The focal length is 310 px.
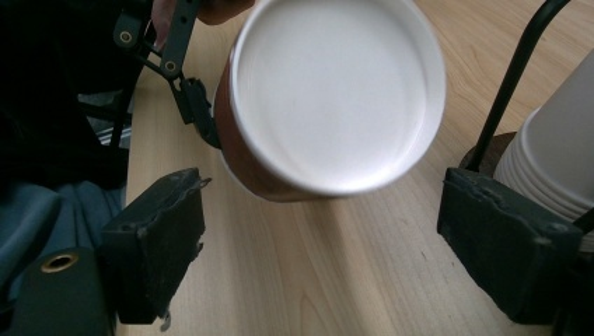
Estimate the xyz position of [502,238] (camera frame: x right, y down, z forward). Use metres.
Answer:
(0.048, 0.017, 0.070)

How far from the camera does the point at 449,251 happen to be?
0.192 metres

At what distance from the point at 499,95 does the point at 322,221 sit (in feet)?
0.429

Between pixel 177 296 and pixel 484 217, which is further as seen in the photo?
pixel 177 296

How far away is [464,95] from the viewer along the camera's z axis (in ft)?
0.859

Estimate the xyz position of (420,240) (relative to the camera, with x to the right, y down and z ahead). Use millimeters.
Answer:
(82, 48, 199)

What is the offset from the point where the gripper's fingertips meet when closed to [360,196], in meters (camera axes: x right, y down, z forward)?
(0.039, 0.015, 0.113)

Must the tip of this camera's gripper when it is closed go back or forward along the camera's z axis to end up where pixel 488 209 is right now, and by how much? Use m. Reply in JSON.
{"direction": "back", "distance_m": 0.038}

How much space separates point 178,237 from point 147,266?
0.042 feet

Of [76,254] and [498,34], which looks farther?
[498,34]

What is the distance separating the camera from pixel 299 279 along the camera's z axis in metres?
0.199

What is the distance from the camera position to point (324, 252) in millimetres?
206

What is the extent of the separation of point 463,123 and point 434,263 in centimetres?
12.1

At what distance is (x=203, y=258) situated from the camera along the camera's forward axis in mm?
220

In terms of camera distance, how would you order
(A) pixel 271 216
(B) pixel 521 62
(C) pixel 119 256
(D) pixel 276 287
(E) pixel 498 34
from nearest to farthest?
(C) pixel 119 256, (B) pixel 521 62, (D) pixel 276 287, (A) pixel 271 216, (E) pixel 498 34

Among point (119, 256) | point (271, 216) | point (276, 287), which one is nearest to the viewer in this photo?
point (119, 256)

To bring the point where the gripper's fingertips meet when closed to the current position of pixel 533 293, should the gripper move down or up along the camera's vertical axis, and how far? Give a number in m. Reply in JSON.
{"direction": "down", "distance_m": 0.020}

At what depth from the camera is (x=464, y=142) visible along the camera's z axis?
0.236 metres

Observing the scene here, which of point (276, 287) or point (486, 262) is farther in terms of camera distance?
point (276, 287)

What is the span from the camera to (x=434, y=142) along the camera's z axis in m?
0.241

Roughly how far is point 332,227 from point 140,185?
176 millimetres

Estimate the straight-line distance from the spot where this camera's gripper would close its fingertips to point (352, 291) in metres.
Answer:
0.107

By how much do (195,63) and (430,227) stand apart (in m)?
0.311

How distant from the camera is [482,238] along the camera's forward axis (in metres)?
0.076

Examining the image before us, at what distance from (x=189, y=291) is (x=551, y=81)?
33.1cm

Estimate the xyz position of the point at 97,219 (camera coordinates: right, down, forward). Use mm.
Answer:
(-182, 47, 277)

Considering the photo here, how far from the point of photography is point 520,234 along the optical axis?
0.214ft
